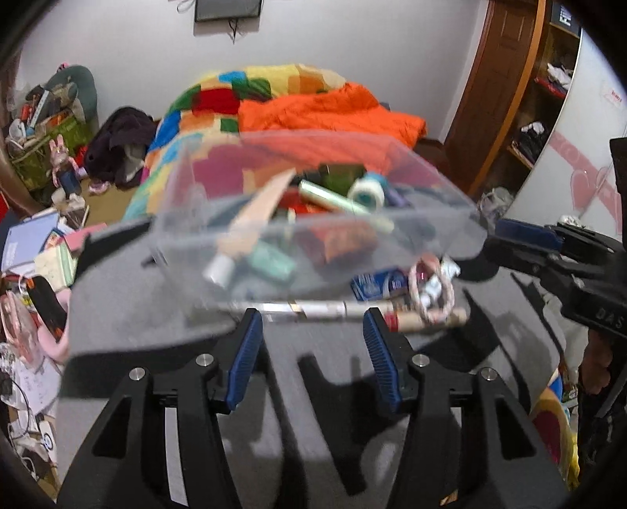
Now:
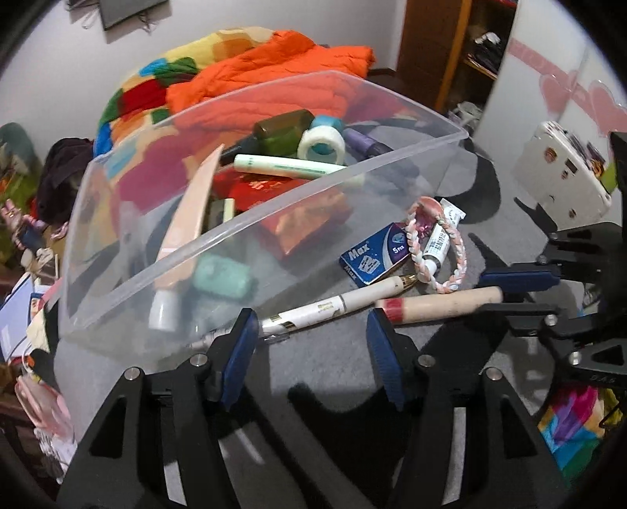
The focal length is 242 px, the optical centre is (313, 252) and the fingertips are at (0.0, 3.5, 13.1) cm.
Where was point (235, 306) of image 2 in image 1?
[272, 286]
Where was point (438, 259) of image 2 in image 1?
[432, 296]
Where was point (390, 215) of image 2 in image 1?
[400, 259]
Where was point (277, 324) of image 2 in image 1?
[293, 310]
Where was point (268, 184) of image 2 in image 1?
[318, 210]
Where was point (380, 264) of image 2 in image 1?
[380, 292]
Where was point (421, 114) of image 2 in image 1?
[446, 189]
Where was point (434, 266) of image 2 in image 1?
[427, 300]
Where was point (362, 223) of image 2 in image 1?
[380, 259]
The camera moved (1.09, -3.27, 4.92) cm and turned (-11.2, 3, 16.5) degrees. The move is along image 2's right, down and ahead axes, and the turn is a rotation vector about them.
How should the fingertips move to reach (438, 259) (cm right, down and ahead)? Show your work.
Match in image 1: (432, 296)
Lens distortion: noticeable, but triangulation still works here
Without the rotation = (432, 296) rotated by (11.2, -3, -16.5) degrees = (417, 216)
Disparity in y = 216 − 259 = -43 px
Pixels from centre = 216 − 252 = -36 px
Depth = (focal length × move down − pixels from centre × move ahead) / disparity = (242 × (-3.27) − (-36) × 4.92) / (-43) = (-791.34 − (-177.12)) / (-43) = -614.22 / (-43) = 14.3 cm
Right of the camera ≈ 8.2 cm
Down from the camera ≈ 0.4 cm
Offset = (right, down, depth) − fingertips = (8.2, 0.4, 14.3) − (0.0, 3.5, 13.1) = (8.2, -3.1, 1.2) cm
Is that point where the fingertips would close? no
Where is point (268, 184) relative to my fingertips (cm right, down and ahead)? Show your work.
Match in image 1: (318, 210)
Lens distortion: too large to triangulate
Depth ≈ 18.6 cm
Right of the camera ≈ -3.7 cm
Down from the camera ≈ -5.5 cm
Offset = (right, down, depth) − fingertips = (-3.7, -5.5, 18.6) − (0.0, 3.5, 13.1) = (-3.7, -9.0, 5.5) cm
Is that point where the fingertips would close? no
